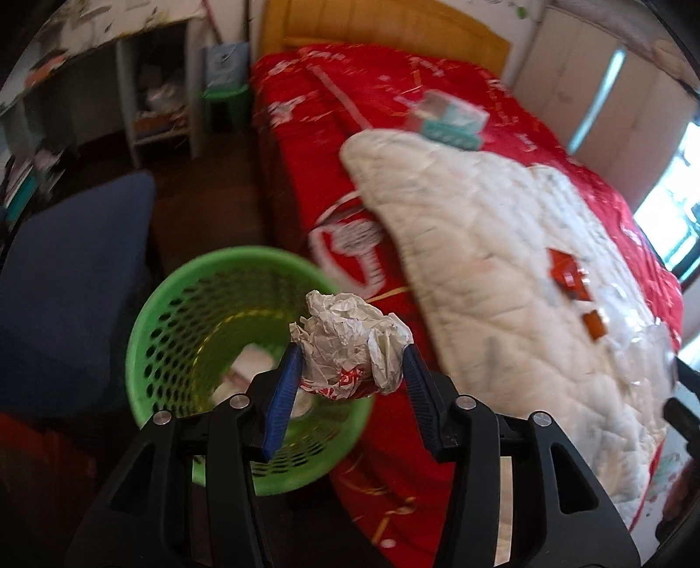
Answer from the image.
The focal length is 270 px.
**Question:** Point (348, 409) and point (314, 203): which is further from the camera?
**Answer:** point (314, 203)

**Question:** I want to know how far point (348, 409) is from point (519, 367). Measure in cm.
**Answer:** 16.7

**Question:** Tell me the distance from the viewpoint to point (281, 166). Measure in cm.
**Answer:** 51.1

**Question:** Estimate depth: point (519, 367). Measure in cm.
**Answer:** 19.0

**Question:** How far off is point (172, 401) from whoever took this picture (cm)?
**Answer:** 25.5

**Question:** depth from camera for point (173, 313)
Measure in cm.
**Answer:** 27.5

**Question:** depth from camera for point (398, 214)
Measure in cm.
**Answer:** 30.4

**Question:** Give me the direct distance from point (173, 313) to point (398, 214). Measure in cm.
**Answer:** 29.6

